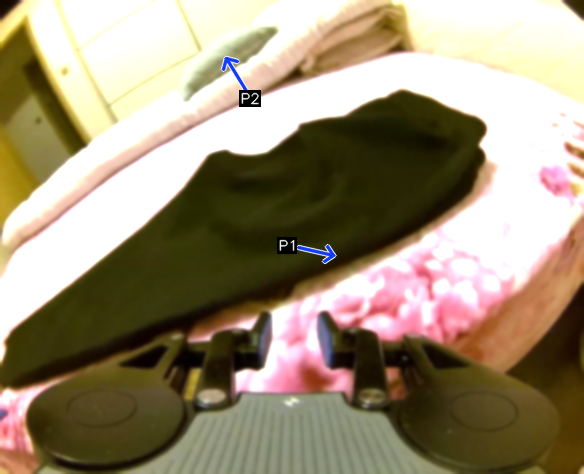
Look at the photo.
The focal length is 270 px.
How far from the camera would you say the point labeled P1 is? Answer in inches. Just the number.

8.3

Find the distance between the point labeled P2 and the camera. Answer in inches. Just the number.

26.2

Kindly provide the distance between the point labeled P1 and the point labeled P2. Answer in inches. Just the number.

31.0

